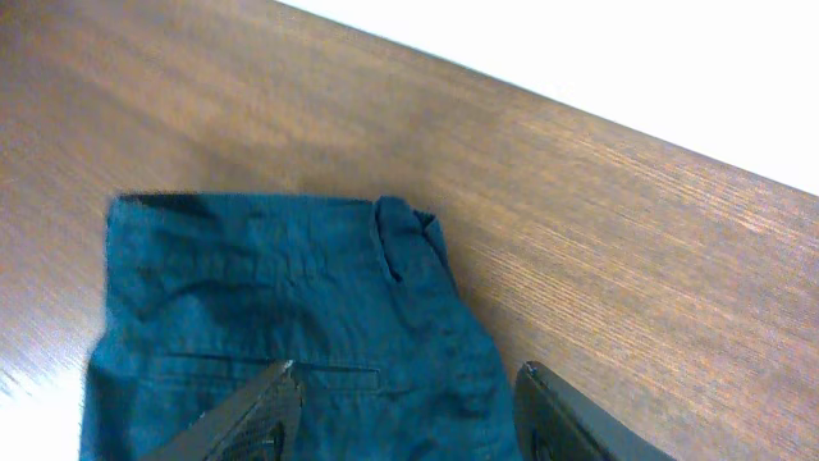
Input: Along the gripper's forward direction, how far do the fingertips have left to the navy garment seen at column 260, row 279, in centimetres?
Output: around 15.8 centimeters
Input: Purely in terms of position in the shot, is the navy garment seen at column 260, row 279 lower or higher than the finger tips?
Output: higher
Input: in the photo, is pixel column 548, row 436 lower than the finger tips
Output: yes
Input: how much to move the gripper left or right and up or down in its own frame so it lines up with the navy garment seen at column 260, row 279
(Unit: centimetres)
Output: left by 9.5 centimeters; down by 7.0 centimeters
